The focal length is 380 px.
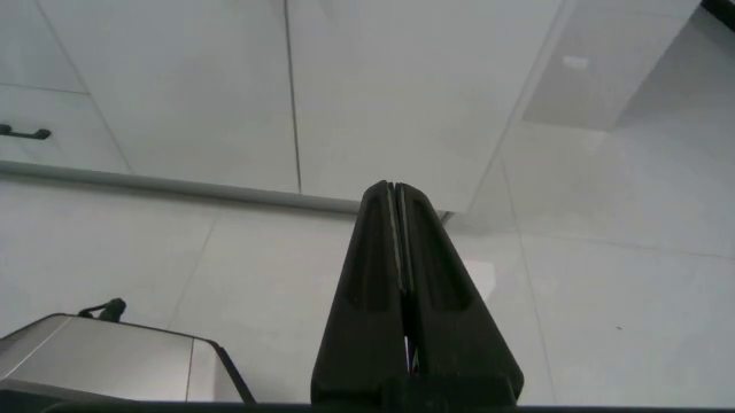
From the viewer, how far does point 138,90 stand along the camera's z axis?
0.68 m

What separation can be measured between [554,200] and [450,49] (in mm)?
721

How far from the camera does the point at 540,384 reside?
78.2 centimetres

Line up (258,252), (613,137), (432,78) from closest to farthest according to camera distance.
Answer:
(432,78) < (258,252) < (613,137)

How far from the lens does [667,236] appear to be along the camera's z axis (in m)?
1.10

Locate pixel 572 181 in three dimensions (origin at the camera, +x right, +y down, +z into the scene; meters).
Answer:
(0.656, -0.083, 1.191)

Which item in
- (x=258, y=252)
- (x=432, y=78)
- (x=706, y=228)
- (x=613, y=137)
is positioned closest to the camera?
(x=432, y=78)

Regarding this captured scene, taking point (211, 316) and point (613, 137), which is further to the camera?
point (613, 137)

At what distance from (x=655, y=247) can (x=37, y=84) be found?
1.52 m

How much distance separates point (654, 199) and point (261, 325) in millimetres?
1240

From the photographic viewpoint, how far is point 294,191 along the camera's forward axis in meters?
0.88

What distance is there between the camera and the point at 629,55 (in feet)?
3.83

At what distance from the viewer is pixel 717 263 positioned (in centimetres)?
106.1

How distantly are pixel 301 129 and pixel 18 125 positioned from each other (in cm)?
58.9

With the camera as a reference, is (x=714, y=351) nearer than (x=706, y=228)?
Yes

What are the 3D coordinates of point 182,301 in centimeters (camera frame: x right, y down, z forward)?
(-39.2, 19.9, 79.6)

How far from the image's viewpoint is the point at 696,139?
1435 mm

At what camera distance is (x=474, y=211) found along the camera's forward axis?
1062 millimetres

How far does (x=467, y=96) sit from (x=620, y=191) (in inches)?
32.93

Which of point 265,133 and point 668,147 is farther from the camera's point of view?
point 668,147

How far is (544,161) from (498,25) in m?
0.79

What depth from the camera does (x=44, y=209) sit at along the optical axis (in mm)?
903

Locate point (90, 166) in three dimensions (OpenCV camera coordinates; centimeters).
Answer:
(-62.8, -9.4, 84.7)
